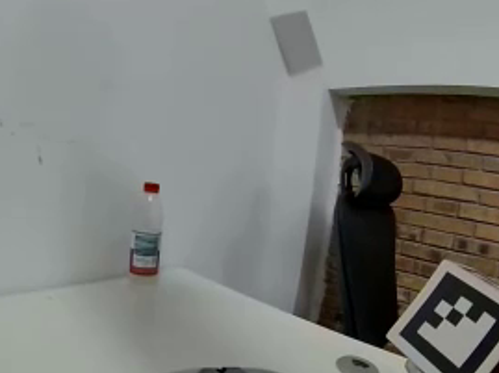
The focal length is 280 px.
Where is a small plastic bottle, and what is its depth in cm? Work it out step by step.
Location: (147, 236)
Edge pixels: (144, 276), (150, 183)
Size in the image = √((150 - 144)² + (276 - 183)²) = 93 px
True size ≈ 19.7 cm
Distance from the camera = focal length × true size / size in the image = 280 × 19.7 / 93 = 59.3 cm
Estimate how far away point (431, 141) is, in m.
0.929
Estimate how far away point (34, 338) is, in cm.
36.3
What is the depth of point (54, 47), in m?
0.456
